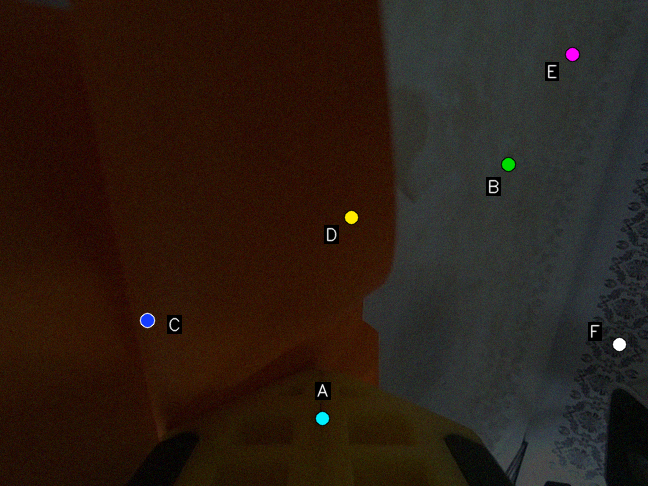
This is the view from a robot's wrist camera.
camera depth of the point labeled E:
226 mm
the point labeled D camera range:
86 mm
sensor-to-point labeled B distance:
181 mm
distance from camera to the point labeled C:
60 mm
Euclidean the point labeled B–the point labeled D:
128 mm
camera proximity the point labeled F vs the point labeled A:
The point labeled A
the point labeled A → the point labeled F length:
684 mm
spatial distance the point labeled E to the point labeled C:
268 mm
